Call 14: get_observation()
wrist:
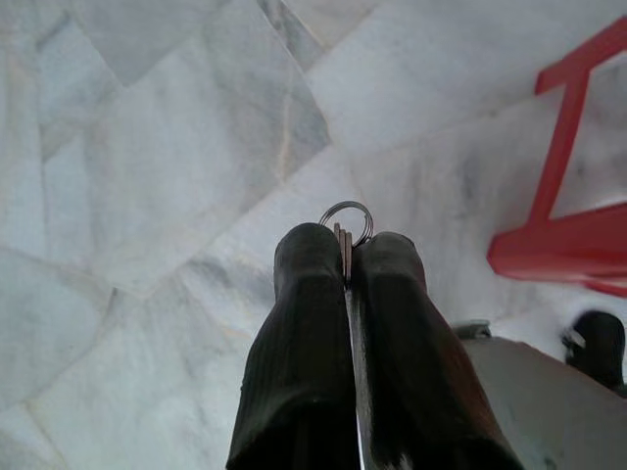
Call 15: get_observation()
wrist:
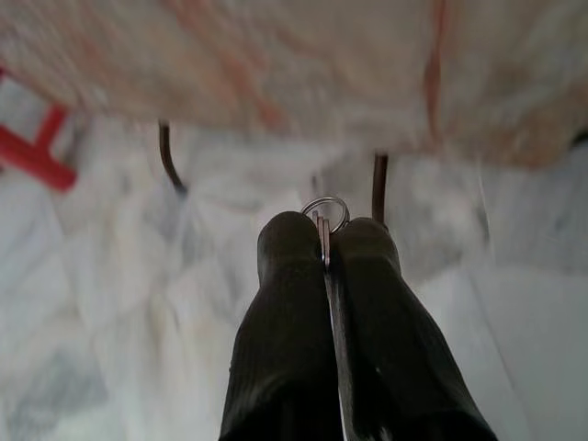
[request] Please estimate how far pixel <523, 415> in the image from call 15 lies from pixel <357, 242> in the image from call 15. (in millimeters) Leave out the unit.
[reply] 706
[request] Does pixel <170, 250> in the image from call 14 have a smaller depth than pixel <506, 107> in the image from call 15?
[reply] No.
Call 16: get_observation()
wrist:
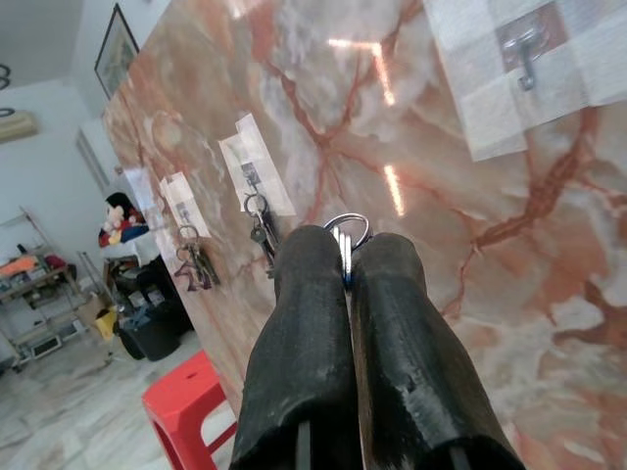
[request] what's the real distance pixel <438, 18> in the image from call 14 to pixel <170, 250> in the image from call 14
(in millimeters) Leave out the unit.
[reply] 613
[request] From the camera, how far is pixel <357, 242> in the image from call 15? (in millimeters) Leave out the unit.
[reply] 86
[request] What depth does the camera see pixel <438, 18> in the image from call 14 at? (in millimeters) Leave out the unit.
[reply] 654
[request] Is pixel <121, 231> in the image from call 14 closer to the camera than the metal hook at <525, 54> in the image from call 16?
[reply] No.
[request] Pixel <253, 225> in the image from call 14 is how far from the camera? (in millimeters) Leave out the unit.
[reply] 688
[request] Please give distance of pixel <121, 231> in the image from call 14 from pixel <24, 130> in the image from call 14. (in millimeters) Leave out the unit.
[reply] 307
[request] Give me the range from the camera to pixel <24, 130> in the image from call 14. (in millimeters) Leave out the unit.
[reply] 788
